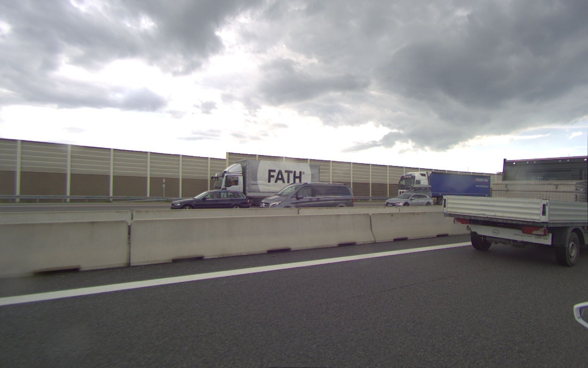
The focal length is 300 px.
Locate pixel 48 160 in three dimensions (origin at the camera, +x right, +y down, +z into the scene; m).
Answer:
(-26.16, -2.56, 31.79)

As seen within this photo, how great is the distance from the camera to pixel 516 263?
518 centimetres

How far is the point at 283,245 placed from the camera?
23.1ft

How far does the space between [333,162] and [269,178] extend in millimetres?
25300

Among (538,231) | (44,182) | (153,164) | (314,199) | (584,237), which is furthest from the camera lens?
(153,164)

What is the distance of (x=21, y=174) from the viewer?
30.3 m

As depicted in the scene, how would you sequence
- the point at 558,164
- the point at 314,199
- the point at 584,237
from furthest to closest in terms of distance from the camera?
the point at 314,199
the point at 584,237
the point at 558,164

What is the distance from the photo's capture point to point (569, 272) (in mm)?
5710

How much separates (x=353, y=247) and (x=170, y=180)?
3678cm

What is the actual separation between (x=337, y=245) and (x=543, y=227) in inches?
166

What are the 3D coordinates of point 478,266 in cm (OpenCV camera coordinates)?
(352, 147, 581)

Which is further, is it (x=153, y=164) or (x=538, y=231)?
(x=153, y=164)

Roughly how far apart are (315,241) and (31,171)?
36214mm

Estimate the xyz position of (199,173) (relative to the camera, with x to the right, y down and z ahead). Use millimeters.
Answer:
(-13574, -1734, 42358)

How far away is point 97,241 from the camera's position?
17.4 ft

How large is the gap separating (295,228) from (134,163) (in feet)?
118

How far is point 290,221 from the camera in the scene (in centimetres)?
730

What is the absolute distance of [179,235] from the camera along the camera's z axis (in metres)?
6.00

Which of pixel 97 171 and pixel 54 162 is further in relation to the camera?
pixel 97 171

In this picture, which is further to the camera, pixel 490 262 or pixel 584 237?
pixel 584 237

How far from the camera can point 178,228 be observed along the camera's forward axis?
601 centimetres

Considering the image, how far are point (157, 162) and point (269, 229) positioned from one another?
3643 centimetres

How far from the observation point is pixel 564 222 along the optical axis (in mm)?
6230
